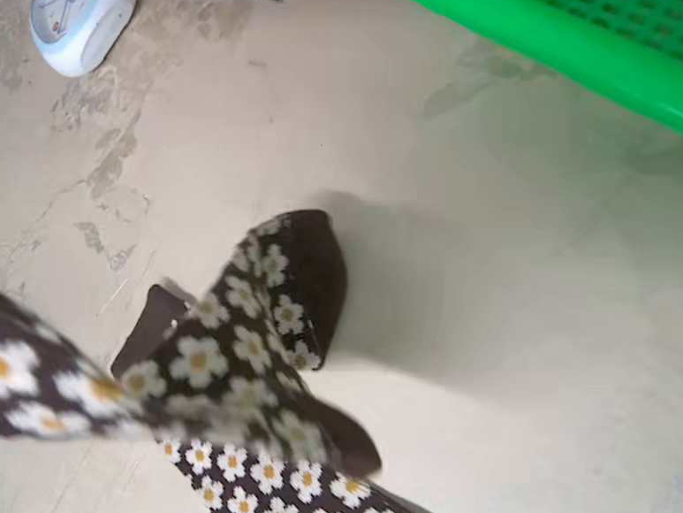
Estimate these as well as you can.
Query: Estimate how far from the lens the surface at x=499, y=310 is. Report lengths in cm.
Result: approx. 29.6 cm
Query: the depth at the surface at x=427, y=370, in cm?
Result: approx. 30.5 cm
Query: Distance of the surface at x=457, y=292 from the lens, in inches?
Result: approx. 12.1 in
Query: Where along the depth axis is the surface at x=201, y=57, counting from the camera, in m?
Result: approx. 0.421 m
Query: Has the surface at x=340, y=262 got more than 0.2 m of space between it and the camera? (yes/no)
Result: yes
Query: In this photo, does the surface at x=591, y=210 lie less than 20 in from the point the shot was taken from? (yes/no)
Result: yes
